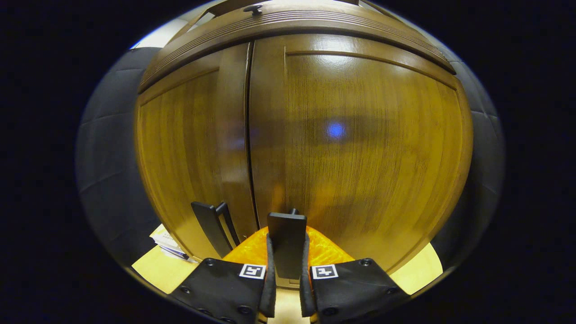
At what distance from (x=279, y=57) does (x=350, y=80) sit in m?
0.073

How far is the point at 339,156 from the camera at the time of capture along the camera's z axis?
5.12 inches

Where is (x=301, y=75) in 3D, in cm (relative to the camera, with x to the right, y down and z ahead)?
(1.2, -9.4, 10.8)

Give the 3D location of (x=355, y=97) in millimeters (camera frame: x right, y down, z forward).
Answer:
(60, -70, 107)

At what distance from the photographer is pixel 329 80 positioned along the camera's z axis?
0.346 ft

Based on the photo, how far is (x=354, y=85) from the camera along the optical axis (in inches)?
4.05

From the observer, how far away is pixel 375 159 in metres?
0.124

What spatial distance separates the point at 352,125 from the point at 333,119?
0.059ft

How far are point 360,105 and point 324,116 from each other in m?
0.037

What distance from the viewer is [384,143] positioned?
0.382 feet

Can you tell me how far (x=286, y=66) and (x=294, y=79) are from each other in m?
0.019

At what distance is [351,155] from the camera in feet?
0.417

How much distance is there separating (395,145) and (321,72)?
10.7 centimetres

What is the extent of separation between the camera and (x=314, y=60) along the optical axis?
0.327 feet

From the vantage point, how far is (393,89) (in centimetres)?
9.4

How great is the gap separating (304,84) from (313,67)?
0.078 feet

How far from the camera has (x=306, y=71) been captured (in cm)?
10.6

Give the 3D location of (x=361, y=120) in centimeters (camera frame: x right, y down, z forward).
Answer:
(6.7, -4.7, 11.4)
